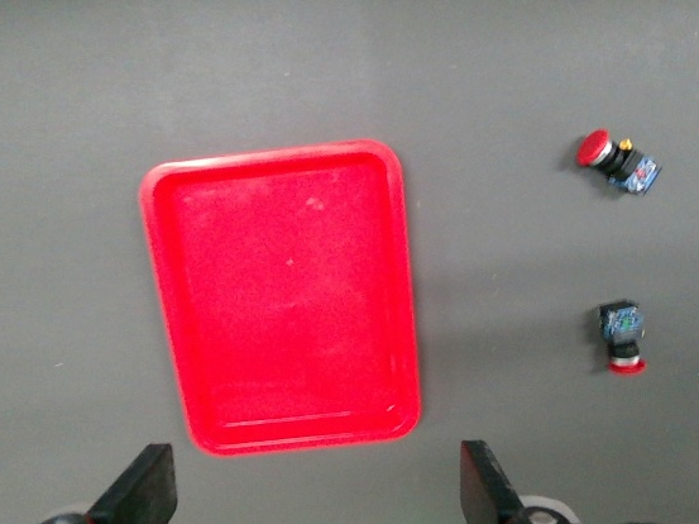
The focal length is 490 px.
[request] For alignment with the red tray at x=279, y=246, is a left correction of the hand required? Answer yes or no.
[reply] Yes
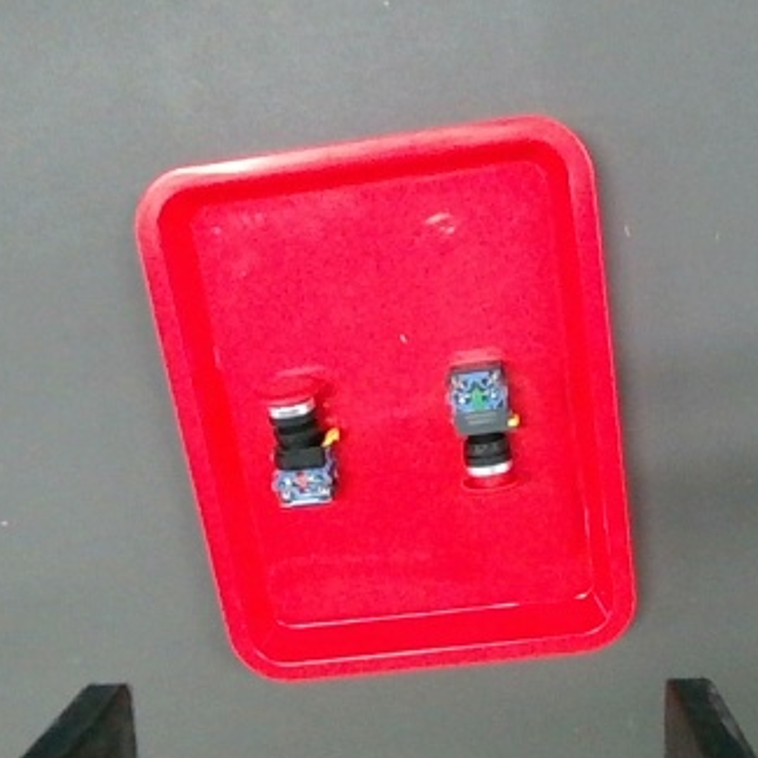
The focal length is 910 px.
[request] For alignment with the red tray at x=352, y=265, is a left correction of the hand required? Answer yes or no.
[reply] Yes
